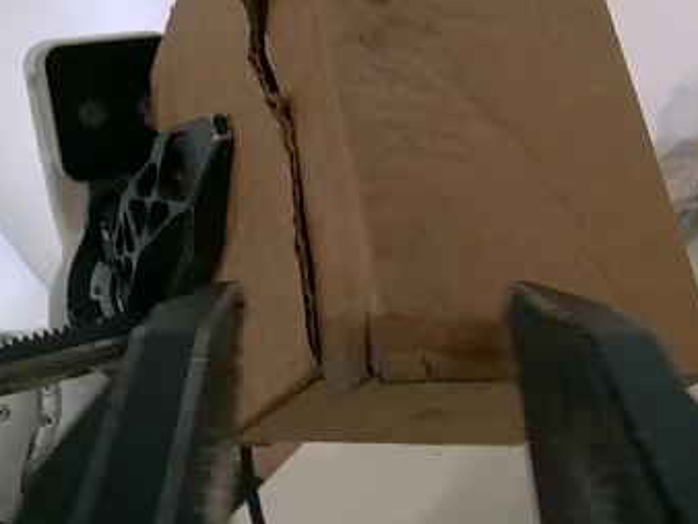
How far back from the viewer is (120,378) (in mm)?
72

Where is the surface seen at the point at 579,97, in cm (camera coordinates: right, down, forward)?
(4.1, -3.0, 14.7)

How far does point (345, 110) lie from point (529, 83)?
0.041 metres

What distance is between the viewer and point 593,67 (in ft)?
0.503

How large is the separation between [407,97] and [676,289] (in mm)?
57

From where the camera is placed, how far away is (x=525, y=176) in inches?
5.11

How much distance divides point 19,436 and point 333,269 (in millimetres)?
209

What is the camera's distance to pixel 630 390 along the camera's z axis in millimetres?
71

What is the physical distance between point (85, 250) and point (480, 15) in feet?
0.424

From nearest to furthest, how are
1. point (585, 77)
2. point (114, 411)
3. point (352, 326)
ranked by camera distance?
point (114, 411) → point (352, 326) → point (585, 77)

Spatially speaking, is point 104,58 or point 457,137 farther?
point 104,58

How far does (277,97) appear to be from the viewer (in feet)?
0.429

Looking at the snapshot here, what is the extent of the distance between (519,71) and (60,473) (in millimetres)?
106

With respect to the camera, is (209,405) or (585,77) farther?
(585,77)

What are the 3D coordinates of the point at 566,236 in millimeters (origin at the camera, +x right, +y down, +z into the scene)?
(34, -4, 129)

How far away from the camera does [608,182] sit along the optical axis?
0.141m

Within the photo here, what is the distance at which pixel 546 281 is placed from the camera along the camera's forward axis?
0.122 m

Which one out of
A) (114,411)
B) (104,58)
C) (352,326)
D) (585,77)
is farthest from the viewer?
(104,58)

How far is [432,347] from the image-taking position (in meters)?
0.106

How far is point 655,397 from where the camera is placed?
0.070m

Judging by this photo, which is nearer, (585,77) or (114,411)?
(114,411)

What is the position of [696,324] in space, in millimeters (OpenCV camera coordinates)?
(59, 11, 138)

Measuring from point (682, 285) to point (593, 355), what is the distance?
7.4cm
